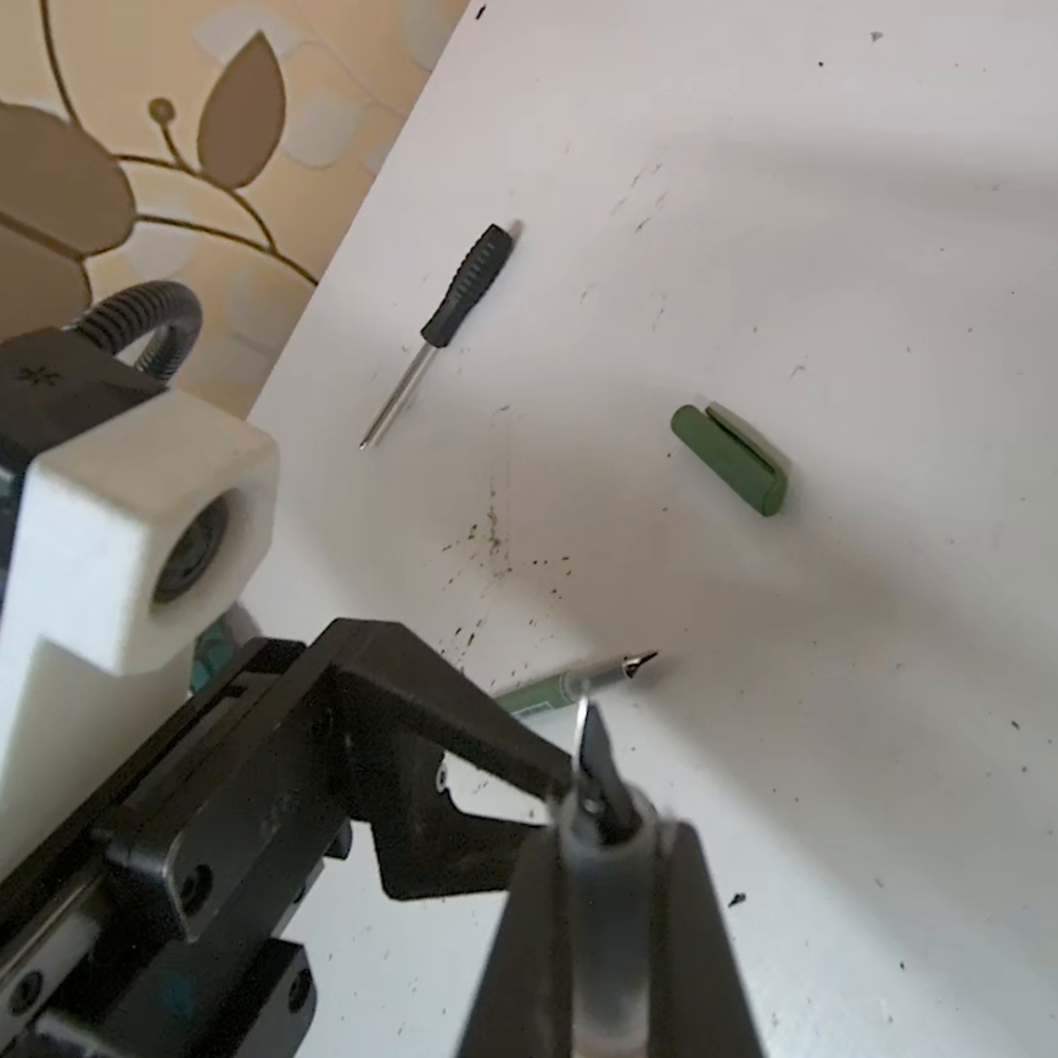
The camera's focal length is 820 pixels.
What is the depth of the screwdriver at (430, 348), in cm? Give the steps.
Real size ≈ 14.0 cm
Endpoints: (375, 442), (503, 229)
Size in the image = √((503 - 375)² + (442 - 229)²) = 249 px
Distance = focal length × real size / size in the image = 820 × 14.0 / 249 = 46.1 cm
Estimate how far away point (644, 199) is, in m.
0.405
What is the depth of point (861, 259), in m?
0.307
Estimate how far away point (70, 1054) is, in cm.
11.8
